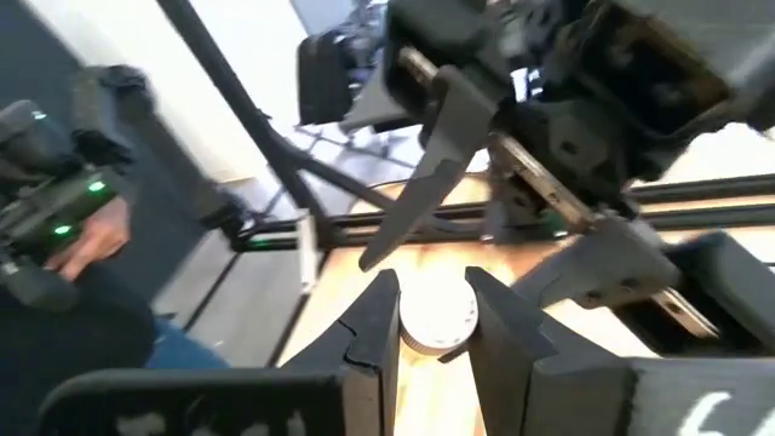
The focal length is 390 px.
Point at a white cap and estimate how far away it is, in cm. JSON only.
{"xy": [437, 309], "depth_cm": 8.7}
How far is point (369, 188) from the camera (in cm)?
64.2
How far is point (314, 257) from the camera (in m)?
0.715
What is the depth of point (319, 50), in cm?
218.4
